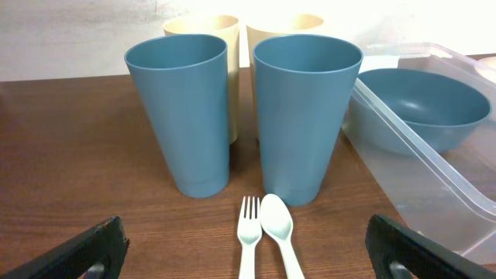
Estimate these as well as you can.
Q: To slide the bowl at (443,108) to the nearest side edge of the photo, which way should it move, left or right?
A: Right.
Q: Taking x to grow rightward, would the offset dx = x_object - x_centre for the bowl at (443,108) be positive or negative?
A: Positive.
